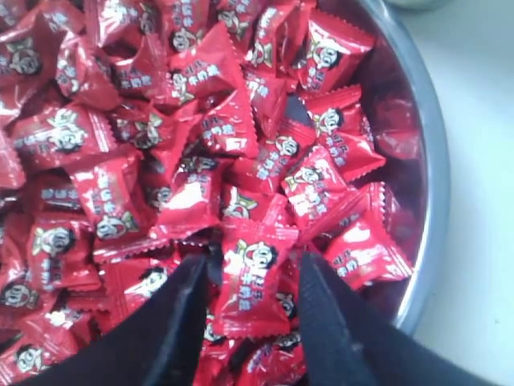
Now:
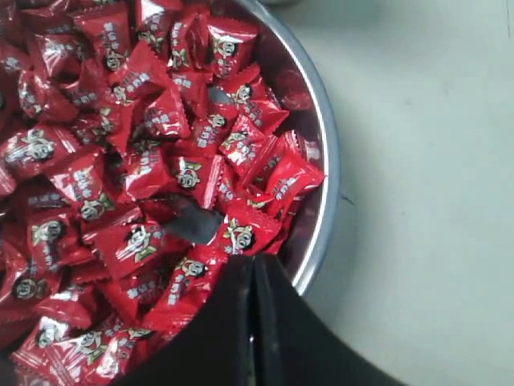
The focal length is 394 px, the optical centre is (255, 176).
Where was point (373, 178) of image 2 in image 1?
[469, 269]
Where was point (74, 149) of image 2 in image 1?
[106, 147]
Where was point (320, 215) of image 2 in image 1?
[393, 322]
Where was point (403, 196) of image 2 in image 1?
[503, 303]
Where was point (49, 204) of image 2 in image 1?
[64, 202]
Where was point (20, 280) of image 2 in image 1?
[12, 284]
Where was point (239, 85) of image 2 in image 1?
[328, 108]
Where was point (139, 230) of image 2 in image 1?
[160, 271]
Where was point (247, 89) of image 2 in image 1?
[337, 116]
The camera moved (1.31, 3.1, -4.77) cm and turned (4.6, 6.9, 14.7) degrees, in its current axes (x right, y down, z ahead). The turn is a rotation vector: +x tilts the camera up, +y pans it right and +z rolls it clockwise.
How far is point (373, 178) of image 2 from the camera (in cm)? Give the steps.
Same point in image 1: (469, 269)
Lens distortion: small
Corrected for the turn = (469, 269) rotated by (-4.6, -6.9, -14.7) degrees = (434, 247)
Disparity in y = 247 − 178 = 69 px
Pixels from centre = 247 − 176 = 71 px
Depth = (focal length × move down − pixels from centre × move ahead) ÷ disparity = (394 × 3.1 − 71 × (-4.77)) ÷ 69 = (1221.4 − (-338.67)) ÷ 69 = 1560.07 ÷ 69 = 22.6 cm
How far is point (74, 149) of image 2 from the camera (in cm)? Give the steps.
Same point in image 1: (106, 147)
Lens distortion: small
Corrected for the turn = (106, 147) rotated by (-4.6, -6.9, -14.7) degrees = (51, 225)
Disparity in y = 225 − 149 = 76 px
Pixels from centre = 225 − 176 = 49 px
Depth = (focal length × move down − pixels from centre × move ahead) ÷ disparity = (394 × 3.1 − 49 × (-4.77)) ÷ 76 = (1221.4 − (-233.73)) ÷ 76 = 1455.13 ÷ 76 = 19.1 cm
